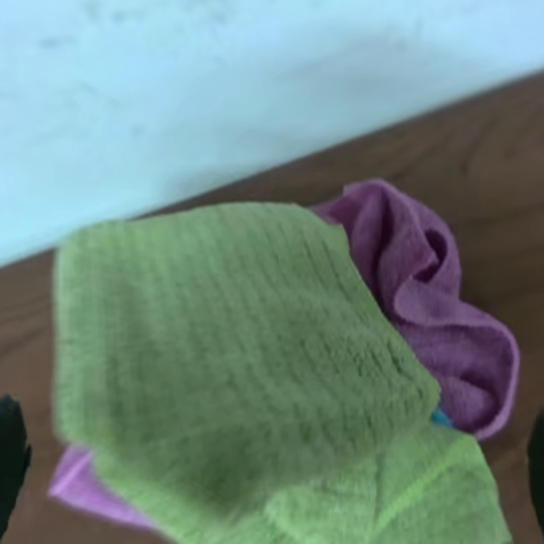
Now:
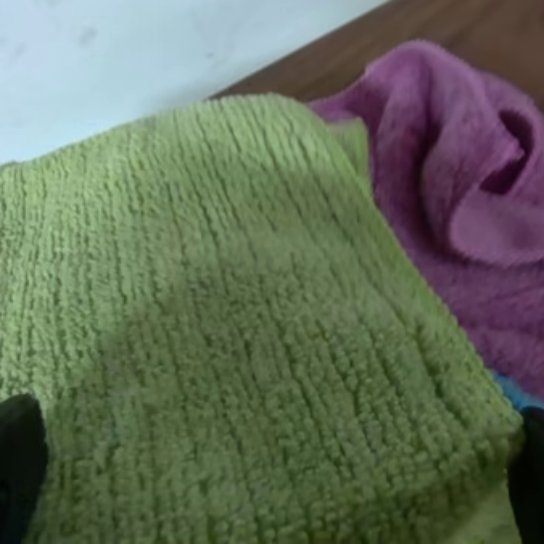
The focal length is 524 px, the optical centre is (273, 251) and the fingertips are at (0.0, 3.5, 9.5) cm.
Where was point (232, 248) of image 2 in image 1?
[287, 295]
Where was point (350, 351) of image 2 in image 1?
[356, 348]
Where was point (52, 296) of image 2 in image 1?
[180, 304]
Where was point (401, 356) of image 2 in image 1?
[381, 353]
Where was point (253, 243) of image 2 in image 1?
[299, 294]
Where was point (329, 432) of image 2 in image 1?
[348, 380]
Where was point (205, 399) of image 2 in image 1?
[279, 363]
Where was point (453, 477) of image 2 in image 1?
[407, 397]
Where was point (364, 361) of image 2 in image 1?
[363, 353]
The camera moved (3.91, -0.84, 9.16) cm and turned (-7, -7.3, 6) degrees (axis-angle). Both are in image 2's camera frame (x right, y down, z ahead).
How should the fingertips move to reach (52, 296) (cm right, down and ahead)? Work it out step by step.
Match in image 1: (180, 304)
Lens distortion: small
With the camera's turn undone = (180, 304) rotated by (7, 7.3, -6) degrees = (251, 245)
Shift in x = 251 − 52 = 199 px
Pixels from centre = 251 − 273 = -22 px
Depth = (focal length × move right − pixels from centre × move ahead) ÷ shift = (524 × 3.91 − (-22) × 9.16) ÷ 199 = (2048.84 − (-201.52)) ÷ 199 = 2250.36 ÷ 199 = 11.3 cm
Right of the camera = (x − centre x) × depth ÷ focal length = (52 − 273) × 11.3 ÷ 524 = -4.8 cm
Down from the camera = (y − centre y) × depth ÷ focal length = (296 − 251) × 11.3 ÷ 524 = 1.0 cm
From the fingertips = (right, down, depth) − fingertips = (-4.8, 1.0, 11.3) − (0.0, 3.5, 9.5) = (-4.8, -2.5, 1.8) cm
Between the fingers? no
